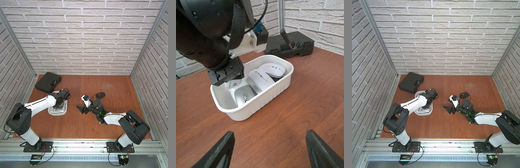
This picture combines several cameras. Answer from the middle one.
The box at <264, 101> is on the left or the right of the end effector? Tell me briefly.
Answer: Measured against the claw, the box at <264, 101> lies left.
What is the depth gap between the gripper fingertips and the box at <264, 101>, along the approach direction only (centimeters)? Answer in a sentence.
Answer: For the fingertips to be even with the box at <264, 101>, the arm must advance 14.9 centimeters.
